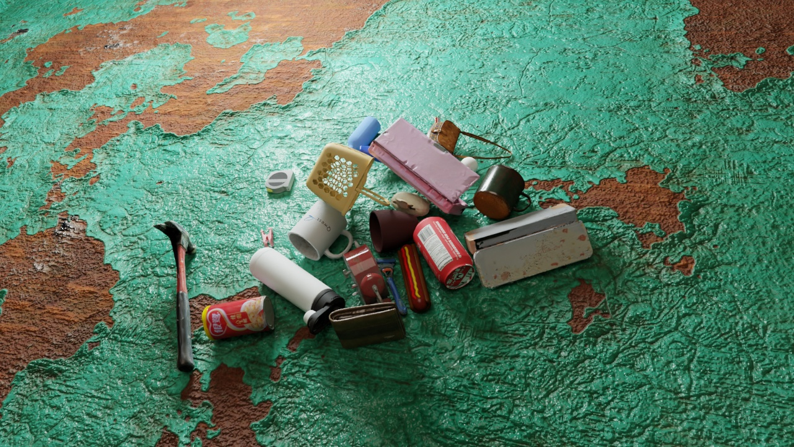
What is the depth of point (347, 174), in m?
1.111
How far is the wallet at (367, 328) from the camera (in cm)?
100.2
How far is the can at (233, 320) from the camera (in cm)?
108.8
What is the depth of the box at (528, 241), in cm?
109.2
